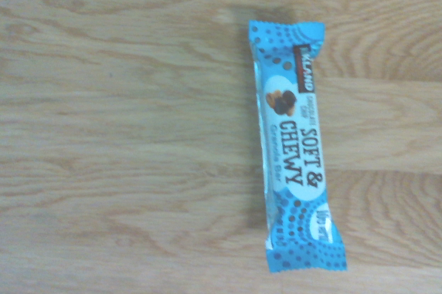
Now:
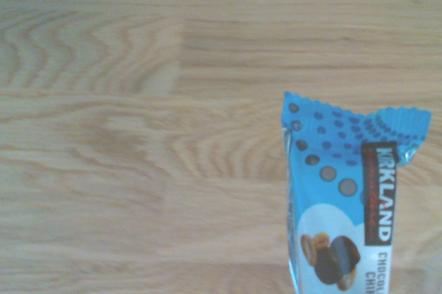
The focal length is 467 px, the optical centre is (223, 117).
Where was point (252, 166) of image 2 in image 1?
[370, 63]
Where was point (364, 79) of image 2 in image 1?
out of view
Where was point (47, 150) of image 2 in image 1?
[158, 45]
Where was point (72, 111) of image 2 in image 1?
[181, 3]
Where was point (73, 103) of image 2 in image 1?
out of view
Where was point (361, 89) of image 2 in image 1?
out of view
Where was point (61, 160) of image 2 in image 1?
[172, 55]
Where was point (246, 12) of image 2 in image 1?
out of view
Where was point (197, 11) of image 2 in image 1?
out of view
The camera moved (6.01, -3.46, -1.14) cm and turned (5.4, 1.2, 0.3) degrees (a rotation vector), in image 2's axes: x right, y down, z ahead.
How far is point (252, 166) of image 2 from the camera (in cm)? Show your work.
Match in image 1: (370, 63)
Lens distortion: small
Corrected for the turn = (370, 63) rotated by (-5.4, -1.2, -0.3) degrees = (358, 107)
Shift in x = 358 − 252 = 106 px
Pixels from centre = 358 − 223 = 135 px
Depth = (focal length × move right − pixels from centre × move ahead) / shift = (467 × 6.01 − 135 × (-1.14)) / 106 = (2806.67 − (-153.9)) / 106 = 2960.57 / 106 = 27.9 cm
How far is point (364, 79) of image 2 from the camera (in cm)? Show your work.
Match in image 1: out of view, so can't triangulate
Estimated depth ≈ 29.2 cm
